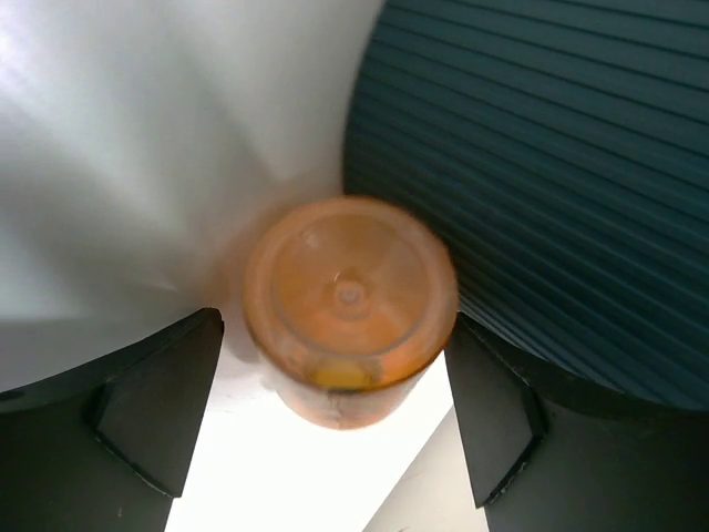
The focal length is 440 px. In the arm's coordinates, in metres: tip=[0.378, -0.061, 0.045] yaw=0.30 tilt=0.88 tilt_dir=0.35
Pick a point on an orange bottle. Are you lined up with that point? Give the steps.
Orange bottle: pixel (350, 290)
Spot straight below the gripper: (263, 272)
Error right in the picture ≈ -0.002 m
Error up in the picture ≈ 0.026 m, ignoring height (the point only appears below the landing spot because of the viewpoint)
Picture right, in the arm's axes = (cos(yaw), sin(yaw)) = (cos(0.30), sin(0.30)) = (0.955, 0.296)
Picture up, in the arm's axes = (-sin(yaw), cos(yaw)) = (-0.296, 0.955)
Move = error right × picture right + error up × picture up = -0.002 × (0.955, 0.296) + 0.026 × (-0.296, 0.955) = (-0.010, 0.024) m
Target = tip + move = (0.378, -0.061) + (-0.010, 0.024) = (0.368, -0.037) m
Length of the move = √((-0.010)² + 0.024²) = 0.026 m
Lined up (within 0.02 m)? 0.026 ≥ 0.02, so no
